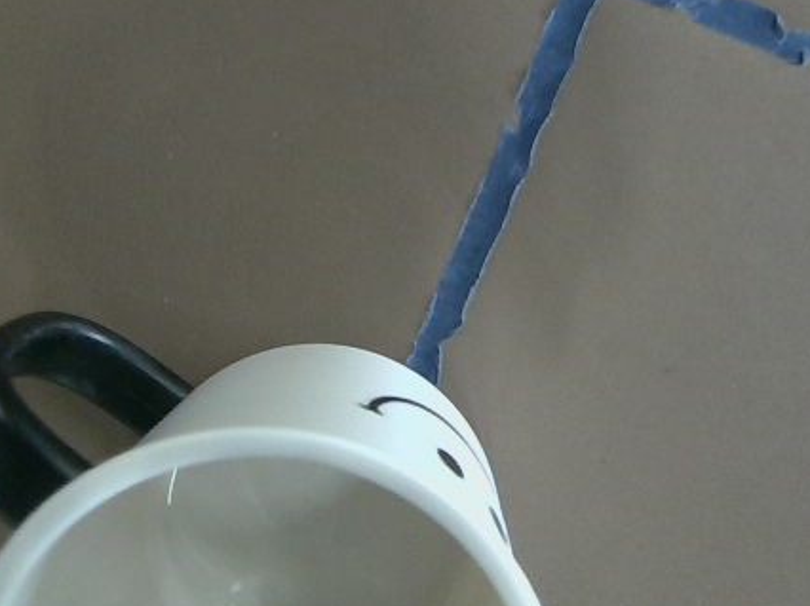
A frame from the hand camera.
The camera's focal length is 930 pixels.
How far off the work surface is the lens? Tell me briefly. The camera is at 0.236 metres.
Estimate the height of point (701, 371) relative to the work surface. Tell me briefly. It's 0.000 metres up.
